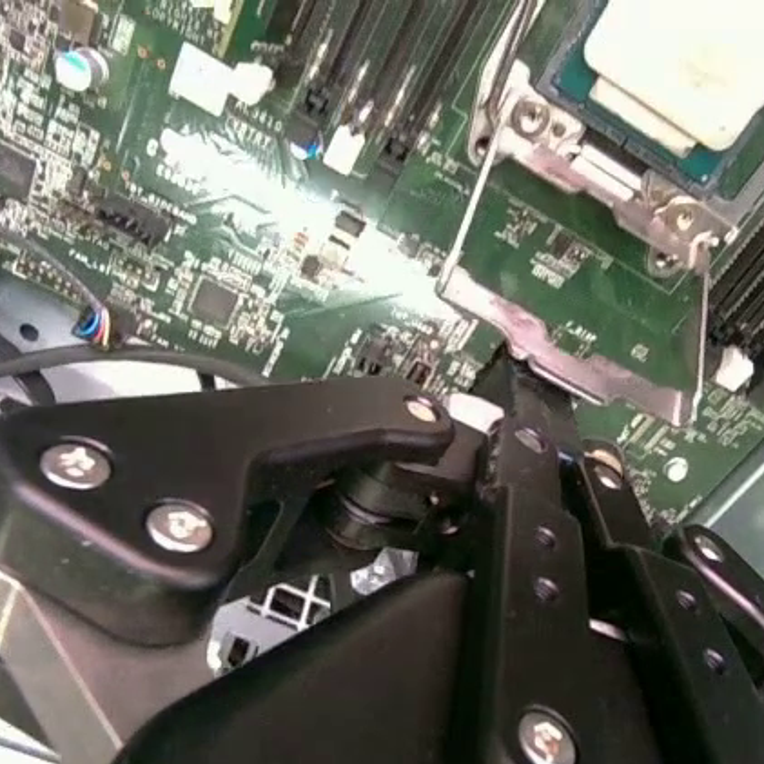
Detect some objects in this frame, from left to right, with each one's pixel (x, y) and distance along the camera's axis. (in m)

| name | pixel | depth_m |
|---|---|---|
| black memory slot | [343, 58] | 0.165 |
| black memory slot | [383, 95] | 0.170 |
| black memory slot | [432, 86] | 0.170 |

